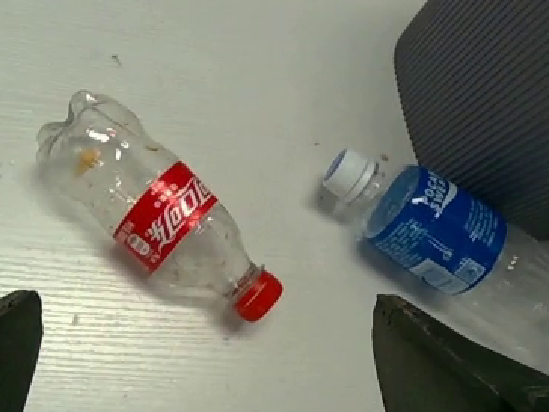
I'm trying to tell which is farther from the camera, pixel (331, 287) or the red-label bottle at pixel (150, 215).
pixel (331, 287)
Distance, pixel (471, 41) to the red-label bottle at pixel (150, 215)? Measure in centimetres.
23.8
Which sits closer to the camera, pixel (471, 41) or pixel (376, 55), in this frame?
pixel (471, 41)
